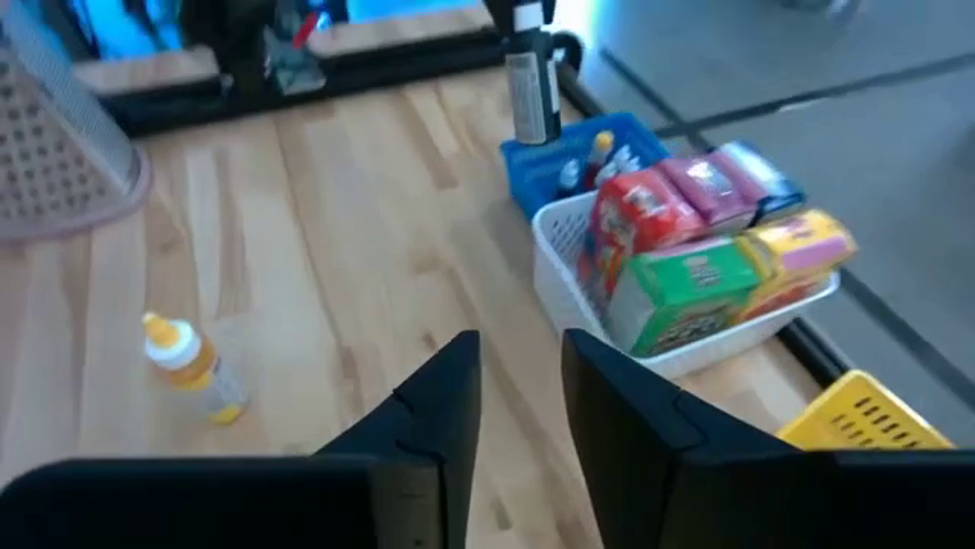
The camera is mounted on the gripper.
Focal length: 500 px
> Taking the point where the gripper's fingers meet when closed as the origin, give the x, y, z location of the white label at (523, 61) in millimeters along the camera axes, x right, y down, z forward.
[16, -162, 230]
